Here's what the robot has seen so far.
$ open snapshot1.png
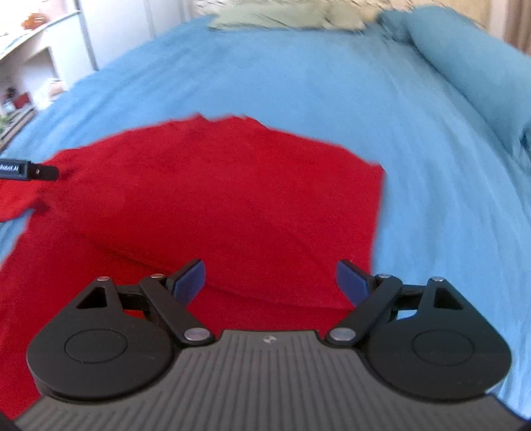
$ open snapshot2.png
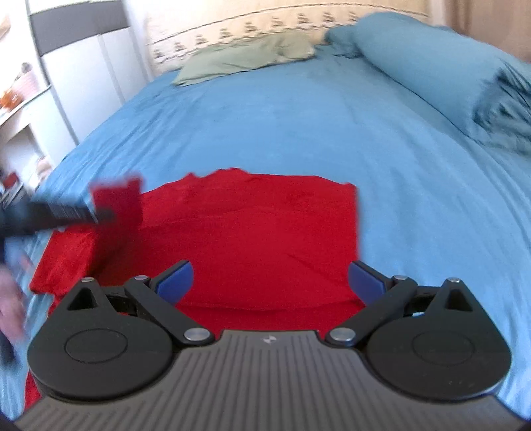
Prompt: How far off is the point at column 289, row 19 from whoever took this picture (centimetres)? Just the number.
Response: 105.4

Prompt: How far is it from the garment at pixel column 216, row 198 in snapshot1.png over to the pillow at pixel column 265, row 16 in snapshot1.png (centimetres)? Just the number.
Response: 94.1

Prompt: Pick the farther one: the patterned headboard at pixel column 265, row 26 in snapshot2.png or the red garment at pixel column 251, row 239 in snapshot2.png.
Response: patterned headboard

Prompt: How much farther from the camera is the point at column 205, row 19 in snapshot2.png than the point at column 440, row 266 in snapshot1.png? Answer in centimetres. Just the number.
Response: 91.6

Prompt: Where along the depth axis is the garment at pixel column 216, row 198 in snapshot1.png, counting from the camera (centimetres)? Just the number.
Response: 21.8

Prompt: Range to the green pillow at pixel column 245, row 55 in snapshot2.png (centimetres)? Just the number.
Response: 91.0

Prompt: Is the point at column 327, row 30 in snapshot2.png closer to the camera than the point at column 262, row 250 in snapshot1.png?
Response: no

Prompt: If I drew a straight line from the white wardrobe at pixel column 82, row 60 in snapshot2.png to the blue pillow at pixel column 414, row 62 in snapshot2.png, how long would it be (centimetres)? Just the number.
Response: 148.8

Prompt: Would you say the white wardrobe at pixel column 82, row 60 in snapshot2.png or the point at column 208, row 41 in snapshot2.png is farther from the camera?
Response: point at column 208, row 41 in snapshot2.png

